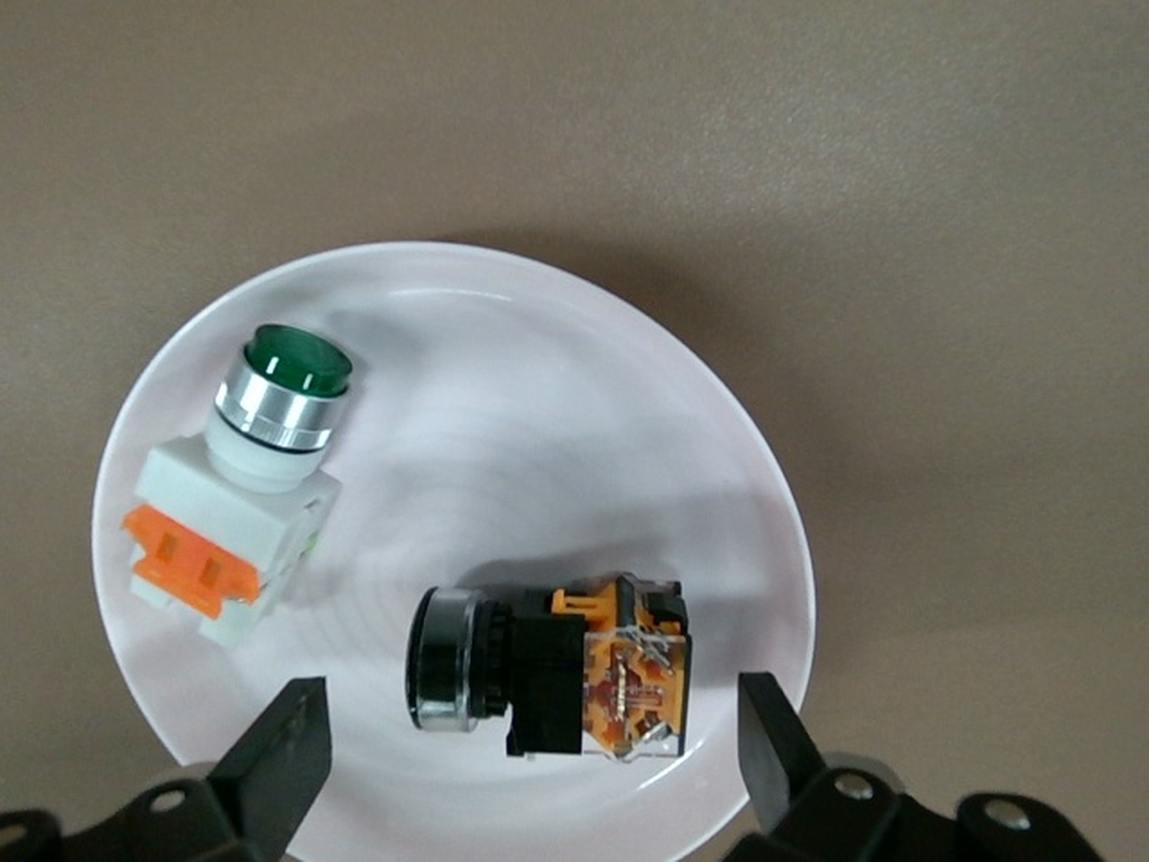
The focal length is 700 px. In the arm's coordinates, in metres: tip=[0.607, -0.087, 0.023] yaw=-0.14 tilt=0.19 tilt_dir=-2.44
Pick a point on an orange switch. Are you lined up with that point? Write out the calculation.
Orange switch: pixel (548, 674)
Spot straight below the gripper: (533, 683)
Error right in the picture ≈ 0.004 m
Error up in the picture ≈ 0.003 m
Picture right, in the arm's axes = (cos(yaw), sin(yaw)) = (cos(-0.14), sin(-0.14)) = (0.990, -0.140)
Picture up, in the arm's axes = (-sin(yaw), cos(yaw)) = (0.140, 0.990)
Move = error right · picture right + error up · picture up = 0.004 · (0.990, -0.140) + 0.003 · (0.140, 0.990) = (0.004, 0.002) m
Goal = tip + move = (0.607, -0.087) + (0.004, 0.002) = (0.611, -0.085) m
Length of the move = √(0.004² + 0.002²) = 0.004 m
Lined up (within 0.02 m)? 0.004 < 0.02, so yes
